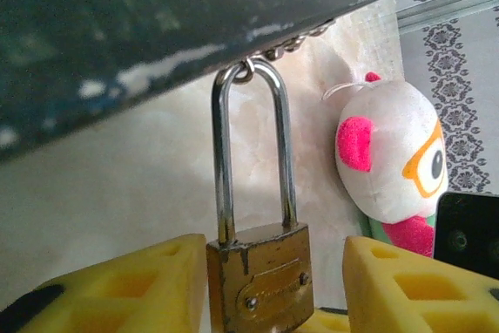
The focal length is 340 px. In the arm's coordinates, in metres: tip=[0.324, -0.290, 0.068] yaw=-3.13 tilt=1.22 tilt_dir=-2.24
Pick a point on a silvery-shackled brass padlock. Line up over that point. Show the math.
Silvery-shackled brass padlock: pixel (258, 267)
Where the gripper would land: (275, 251)
Gap right in the picture: about -0.009 m
Gap up in the picture: about -0.004 m
Picture right, in the arm's axes = (cos(yaw), sin(yaw)) = (cos(-3.13), sin(-3.13)) = (-1.000, -0.012)
Picture up, in the arm's axes = (-sin(yaw), cos(yaw)) = (0.012, -1.000)
Move = gap right * picture right + gap up * picture up = -0.009 * (-1.000, -0.012) + (-0.004) * (0.012, -1.000) = (0.009, 0.004) m
New position = tip + move = (0.324, -0.290) + (0.009, 0.004) = (0.333, -0.286) m
Distance to move = sqrt(0.009^2 + 0.004^2) = 0.010 m
Lined up to begin with (within 0.02 m)? 0.010 < 0.02, so yes
